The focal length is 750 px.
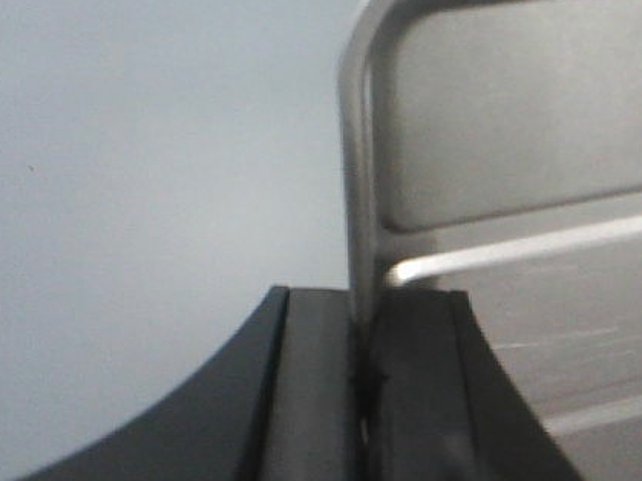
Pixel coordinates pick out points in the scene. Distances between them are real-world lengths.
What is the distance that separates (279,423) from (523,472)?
28 mm

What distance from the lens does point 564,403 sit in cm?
16.3

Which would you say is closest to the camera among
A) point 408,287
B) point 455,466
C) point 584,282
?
point 455,466

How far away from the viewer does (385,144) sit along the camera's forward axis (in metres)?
0.132

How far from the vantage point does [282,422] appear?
90 mm

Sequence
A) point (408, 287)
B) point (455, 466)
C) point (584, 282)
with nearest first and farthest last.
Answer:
1. point (455, 466)
2. point (408, 287)
3. point (584, 282)

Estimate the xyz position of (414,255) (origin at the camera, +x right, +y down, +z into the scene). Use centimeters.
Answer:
(1.7, 0.3, 14.0)

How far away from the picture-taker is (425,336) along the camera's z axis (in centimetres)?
10.2

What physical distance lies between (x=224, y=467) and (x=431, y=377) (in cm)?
3.0

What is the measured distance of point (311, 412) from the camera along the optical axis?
0.091 m

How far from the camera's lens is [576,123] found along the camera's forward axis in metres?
0.141

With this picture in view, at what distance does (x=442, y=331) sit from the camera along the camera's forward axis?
0.340ft

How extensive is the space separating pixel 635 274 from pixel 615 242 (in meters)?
0.013

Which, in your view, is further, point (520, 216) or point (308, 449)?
point (520, 216)

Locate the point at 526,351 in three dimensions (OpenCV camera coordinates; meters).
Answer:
(0.043, 0.023, 0.158)

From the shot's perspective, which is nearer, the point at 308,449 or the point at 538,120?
the point at 308,449

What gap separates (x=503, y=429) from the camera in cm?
8.4

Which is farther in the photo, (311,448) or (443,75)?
(443,75)

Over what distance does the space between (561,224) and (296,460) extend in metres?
0.090

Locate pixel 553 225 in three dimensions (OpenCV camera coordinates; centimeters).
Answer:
(4.7, -0.3, 15.1)

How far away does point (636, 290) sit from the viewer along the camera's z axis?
6.57 inches

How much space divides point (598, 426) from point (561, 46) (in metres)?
0.086

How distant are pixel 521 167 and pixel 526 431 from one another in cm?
6.9
